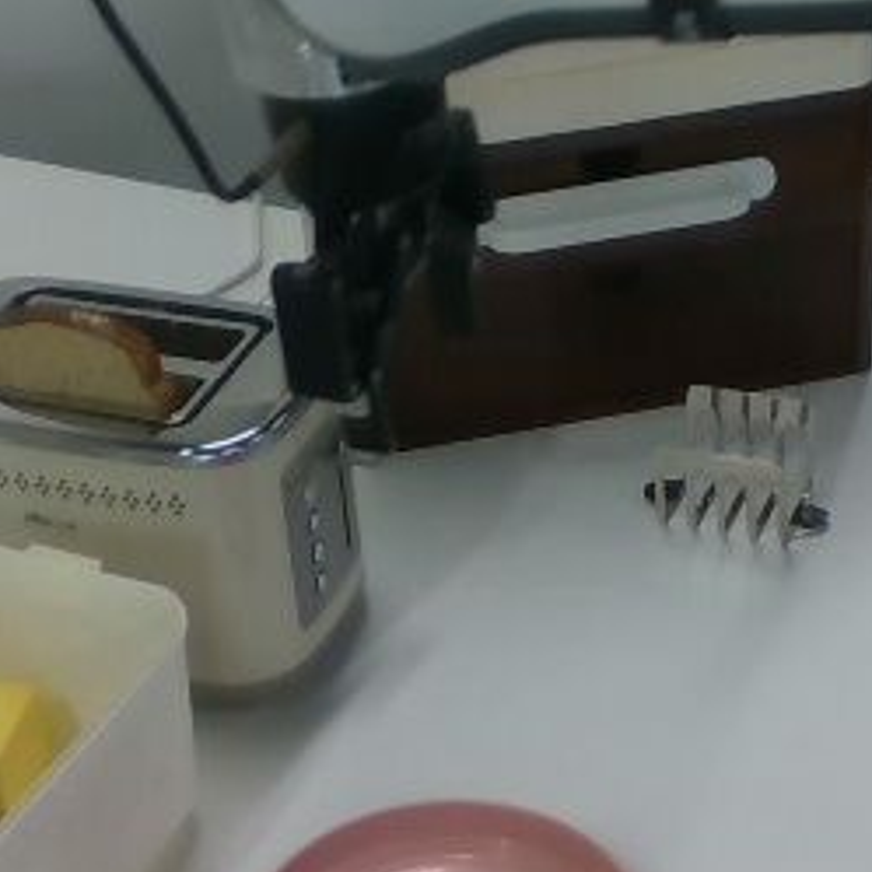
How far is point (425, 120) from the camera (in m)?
0.84
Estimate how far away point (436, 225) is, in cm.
90.7
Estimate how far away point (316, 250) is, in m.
0.86
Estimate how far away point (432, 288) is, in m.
0.97
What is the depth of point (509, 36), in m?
0.67
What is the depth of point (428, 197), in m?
0.89
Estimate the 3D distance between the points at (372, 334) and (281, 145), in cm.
8.8
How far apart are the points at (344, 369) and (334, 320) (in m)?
0.02
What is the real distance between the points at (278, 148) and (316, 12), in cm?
18.2
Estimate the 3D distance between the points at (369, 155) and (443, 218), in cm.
8.2
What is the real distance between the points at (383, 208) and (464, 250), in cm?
7.9
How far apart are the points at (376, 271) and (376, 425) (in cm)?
6.9
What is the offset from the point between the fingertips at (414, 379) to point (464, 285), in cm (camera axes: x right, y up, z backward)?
2.2, 4.2, -1.0
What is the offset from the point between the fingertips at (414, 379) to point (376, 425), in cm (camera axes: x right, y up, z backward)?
-1.7, -1.9, 4.4
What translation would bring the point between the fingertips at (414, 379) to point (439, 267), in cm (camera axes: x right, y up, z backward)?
1.1, 5.0, -1.0
